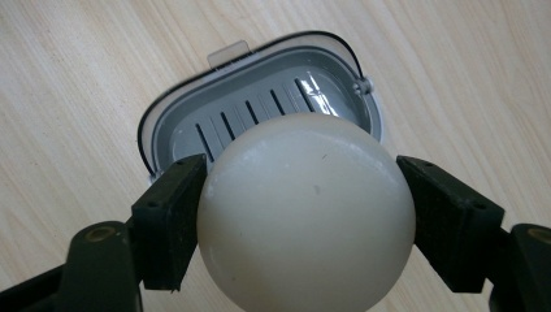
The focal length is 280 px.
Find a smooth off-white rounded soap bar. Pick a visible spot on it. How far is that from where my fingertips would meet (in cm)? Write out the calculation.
Where the fingertips would meet: pixel (297, 177), depth: about 11.2 cm
Smooth off-white rounded soap bar: pixel (307, 212), depth: about 7.7 cm
Forward = object depth - fingertip depth = 7.7 - 11.2 = -3.5 cm
Right of the fingertips: about 0.0 cm
Down from the fingertips: about 0.7 cm
Straight-line distance = sqrt(forward^2 + right^2 + down^2) = sqrt((-3.5)^2 + 0.0^2 + 0.7^2) = 3.6 cm
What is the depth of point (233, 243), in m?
0.081
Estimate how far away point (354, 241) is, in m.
0.078
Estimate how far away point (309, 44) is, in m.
0.193
